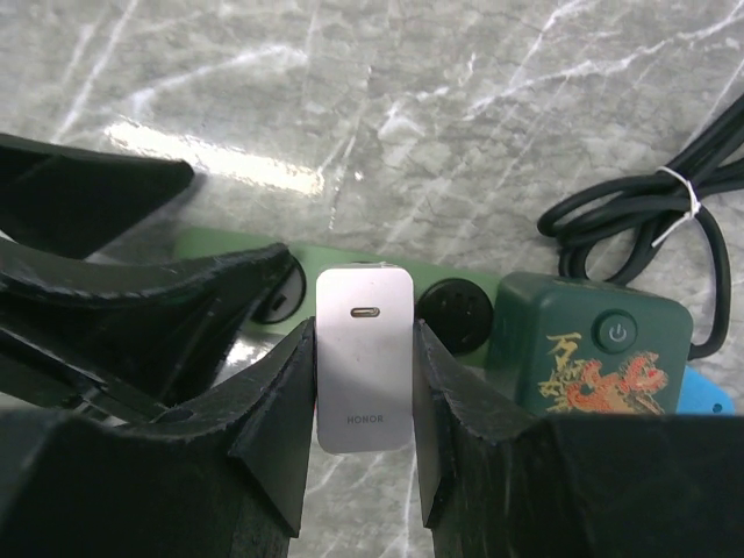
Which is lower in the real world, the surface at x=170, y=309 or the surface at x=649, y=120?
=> It's the surface at x=649, y=120.
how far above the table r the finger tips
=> The tips are 105 millimetres up.
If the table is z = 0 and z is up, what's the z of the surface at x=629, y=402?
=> Its height is 106 millimetres.
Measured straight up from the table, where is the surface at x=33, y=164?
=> Its height is 66 millimetres.
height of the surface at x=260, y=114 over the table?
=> It's 0 millimetres up.
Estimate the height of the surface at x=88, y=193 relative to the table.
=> It's 45 millimetres up.
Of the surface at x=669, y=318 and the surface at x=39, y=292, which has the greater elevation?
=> The surface at x=39, y=292 is higher.
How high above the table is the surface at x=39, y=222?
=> Its height is 53 millimetres.
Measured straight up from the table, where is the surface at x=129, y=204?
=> Its height is 28 millimetres.
